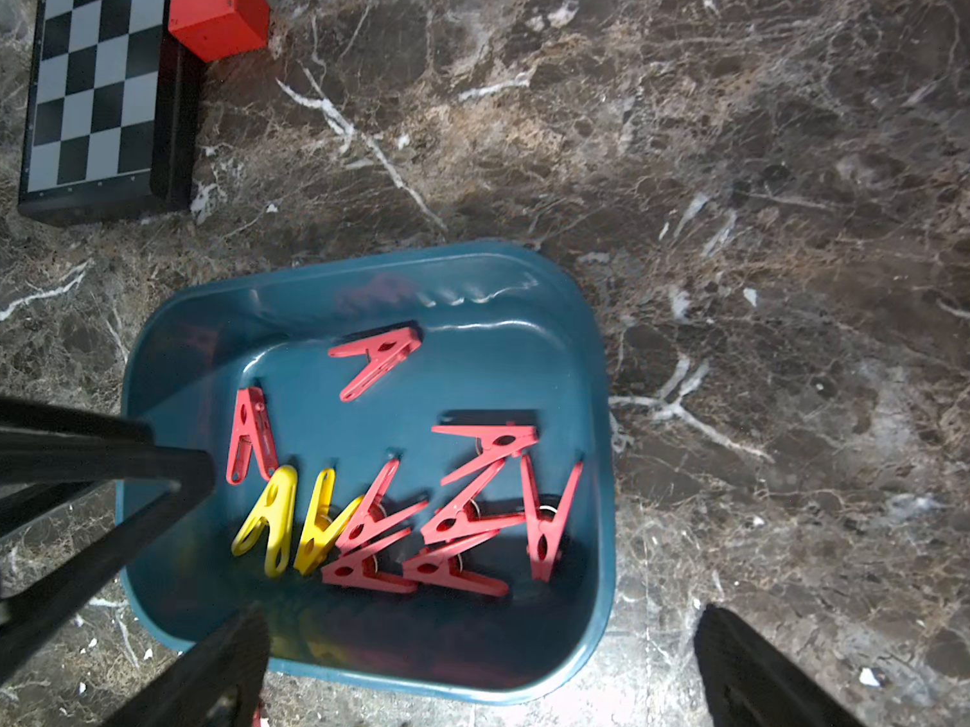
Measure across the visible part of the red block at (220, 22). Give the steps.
True span ~ 6.5 cm
Opposite edges: (168, 22), (269, 22)
Span in the image = 269 - 168 = 101 px
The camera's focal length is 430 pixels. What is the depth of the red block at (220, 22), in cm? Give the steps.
Depth = focal length * true span / span in the image = 430 * 6.5 / 101 = 27.7 cm
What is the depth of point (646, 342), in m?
0.216
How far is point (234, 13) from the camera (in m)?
0.279
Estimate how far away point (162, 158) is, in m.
0.295
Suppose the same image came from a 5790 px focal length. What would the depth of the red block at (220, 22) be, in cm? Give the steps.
Depth = focal length * true span / span in the image = 5790 * 6.5 / 101 = 372.6 cm
